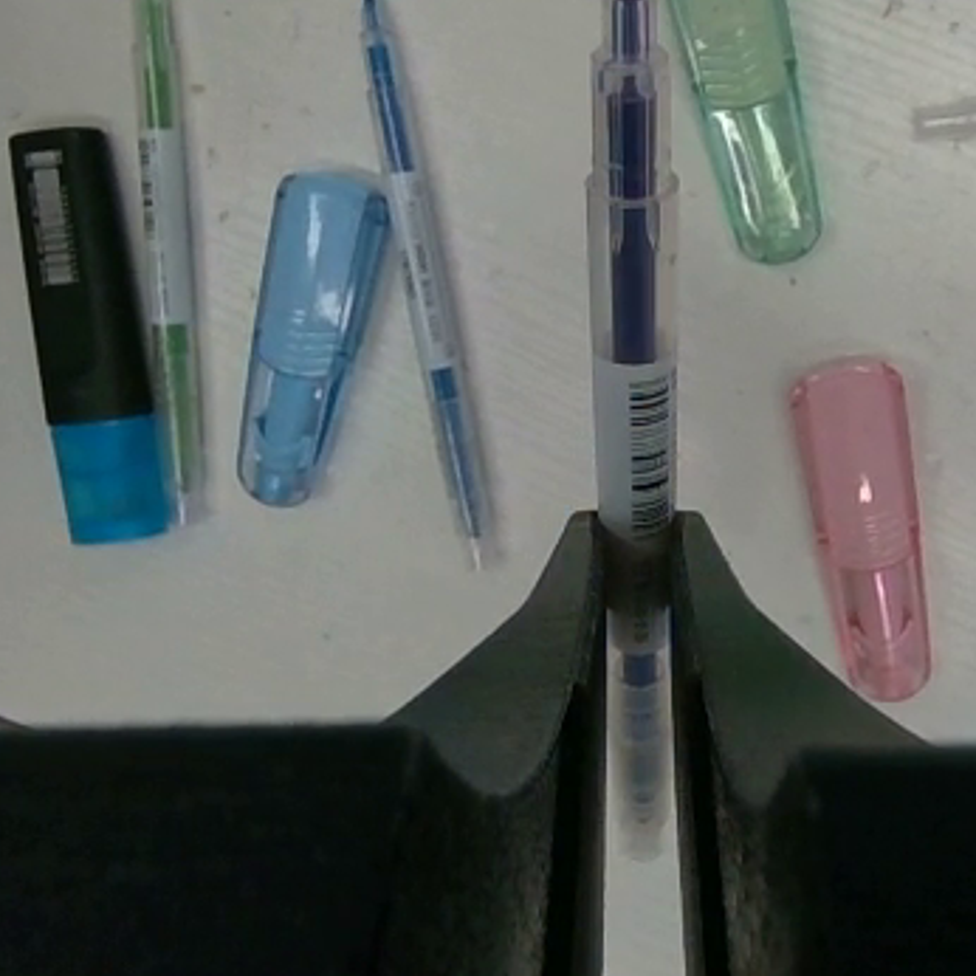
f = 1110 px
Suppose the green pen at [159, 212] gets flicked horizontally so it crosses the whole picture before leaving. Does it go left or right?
right

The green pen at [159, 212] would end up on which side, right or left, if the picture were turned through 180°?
right

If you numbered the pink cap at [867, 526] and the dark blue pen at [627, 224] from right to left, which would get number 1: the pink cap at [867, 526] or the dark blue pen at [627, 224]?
the pink cap

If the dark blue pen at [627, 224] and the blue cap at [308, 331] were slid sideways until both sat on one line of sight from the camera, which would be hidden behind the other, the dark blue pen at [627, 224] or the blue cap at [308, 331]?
the blue cap

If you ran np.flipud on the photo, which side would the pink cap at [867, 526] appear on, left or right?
right

